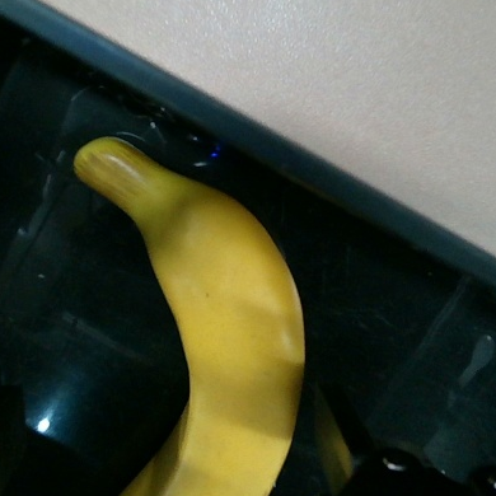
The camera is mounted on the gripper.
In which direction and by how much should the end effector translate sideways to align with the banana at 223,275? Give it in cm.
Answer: 1.6 centimeters to the right
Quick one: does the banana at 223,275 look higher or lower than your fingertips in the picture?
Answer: Higher
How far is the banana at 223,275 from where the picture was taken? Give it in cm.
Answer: Approx. 13.2 centimeters
